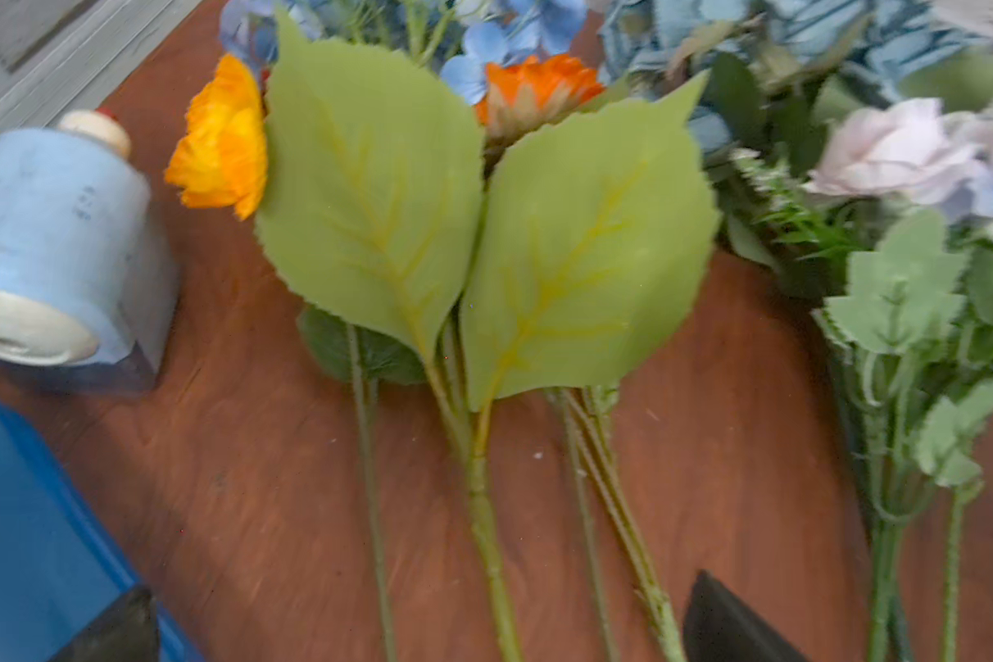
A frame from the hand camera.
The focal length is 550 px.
Is this statement true or false: the green leaf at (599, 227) is larger than the yellow-orange sunflower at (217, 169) in real life?

true

Would turning the camera to the right make the yellow-orange sunflower drift toward the edge of the frame?

yes

Suppose the yellow-orange sunflower slid a tiny bit left within the picture. Would its on-screen distance from the white flower at (894, 152) grow?

yes

After mirroring the image horizontally, which of the two has the larger x coordinate, the green leaf or the white flower at (894, 152)?

the green leaf

